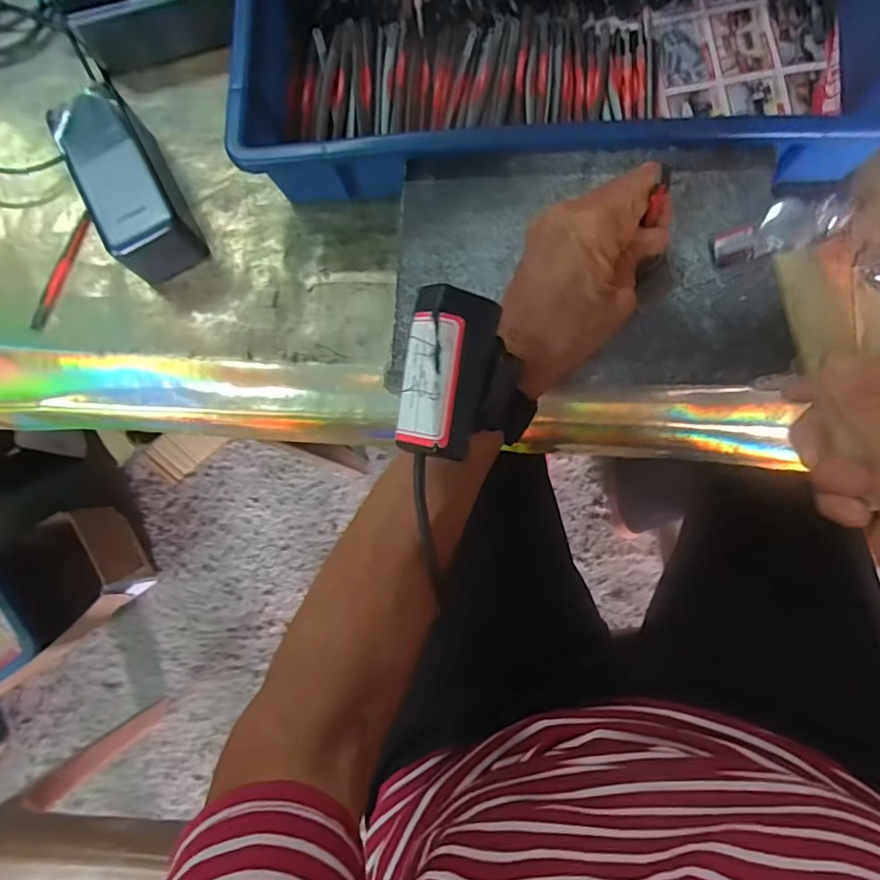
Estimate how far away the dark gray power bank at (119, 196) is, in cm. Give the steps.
Endpoints: (80, 93), (173, 279)
Physical span ~ 15.3 cm
Span in the image = sqrt((173 - 80)**2 + (279 - 93)**2) = 208 px
Focal length ~ 560 px
Distance = focal length * physical span / span in the image = 560 * 15.3 / 208 = 41.2 cm
